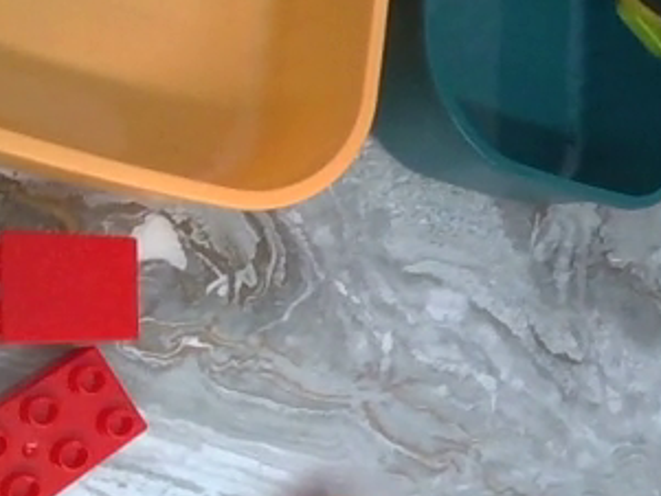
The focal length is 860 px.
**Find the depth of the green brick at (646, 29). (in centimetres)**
29.8 cm

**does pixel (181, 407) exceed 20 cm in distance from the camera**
Yes

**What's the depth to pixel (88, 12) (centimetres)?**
30.7 cm

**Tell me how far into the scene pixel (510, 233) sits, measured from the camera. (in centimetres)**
40.9 cm

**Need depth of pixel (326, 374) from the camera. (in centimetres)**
34.4 cm

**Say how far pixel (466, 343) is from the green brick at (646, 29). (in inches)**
6.3 in

